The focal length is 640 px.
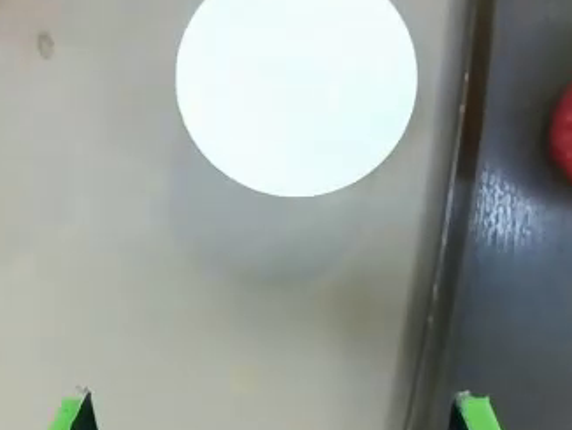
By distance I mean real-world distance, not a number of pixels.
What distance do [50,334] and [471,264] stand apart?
249 millimetres

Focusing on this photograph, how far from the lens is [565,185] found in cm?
32.7

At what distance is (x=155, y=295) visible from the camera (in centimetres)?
35.6

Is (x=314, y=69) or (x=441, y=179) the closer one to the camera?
(x=314, y=69)

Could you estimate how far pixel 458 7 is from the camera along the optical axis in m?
0.328

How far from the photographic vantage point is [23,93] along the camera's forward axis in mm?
352

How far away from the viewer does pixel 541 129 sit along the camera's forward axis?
325 mm

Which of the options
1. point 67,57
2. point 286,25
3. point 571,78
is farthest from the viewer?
point 67,57

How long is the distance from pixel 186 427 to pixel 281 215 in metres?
0.140

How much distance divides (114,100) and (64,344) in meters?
0.149

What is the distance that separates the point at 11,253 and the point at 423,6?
0.279 metres

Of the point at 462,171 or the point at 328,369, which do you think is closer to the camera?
the point at 462,171

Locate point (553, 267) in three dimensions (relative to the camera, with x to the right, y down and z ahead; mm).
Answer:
(149, 28, 332)

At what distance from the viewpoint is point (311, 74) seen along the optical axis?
29.4cm

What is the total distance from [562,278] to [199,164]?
0.212 metres

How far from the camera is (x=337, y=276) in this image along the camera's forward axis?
1.139 ft

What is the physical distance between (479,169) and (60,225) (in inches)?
9.41

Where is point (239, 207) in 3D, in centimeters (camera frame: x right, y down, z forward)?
(-2.5, -0.4, 34.8)

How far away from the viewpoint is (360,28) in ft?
0.942

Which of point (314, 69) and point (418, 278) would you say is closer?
point (314, 69)

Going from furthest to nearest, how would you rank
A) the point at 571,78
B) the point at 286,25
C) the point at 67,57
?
the point at 67,57, the point at 571,78, the point at 286,25

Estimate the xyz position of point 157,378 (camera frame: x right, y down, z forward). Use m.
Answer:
(-0.076, 0.096, 0.361)

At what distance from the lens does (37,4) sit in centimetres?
34.6
